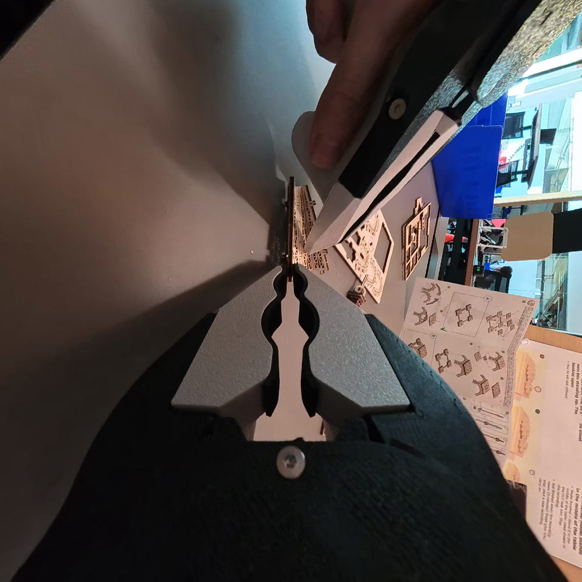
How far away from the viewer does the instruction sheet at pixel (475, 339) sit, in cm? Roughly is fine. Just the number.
41
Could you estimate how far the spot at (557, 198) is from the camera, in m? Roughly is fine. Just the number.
4.71
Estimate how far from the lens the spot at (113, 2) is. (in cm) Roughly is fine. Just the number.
8
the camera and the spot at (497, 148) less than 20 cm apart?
no
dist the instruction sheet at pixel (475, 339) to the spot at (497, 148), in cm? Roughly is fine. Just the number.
31
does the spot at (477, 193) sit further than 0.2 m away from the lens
yes
